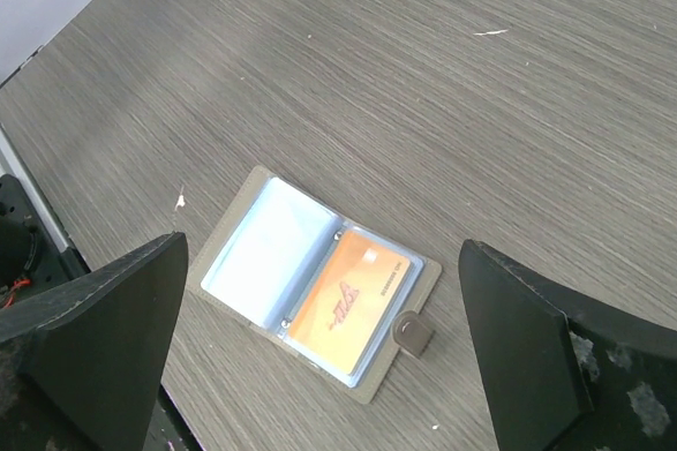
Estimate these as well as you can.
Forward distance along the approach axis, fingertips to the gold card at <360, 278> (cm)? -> 9.1 centimeters
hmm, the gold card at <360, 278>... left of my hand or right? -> right
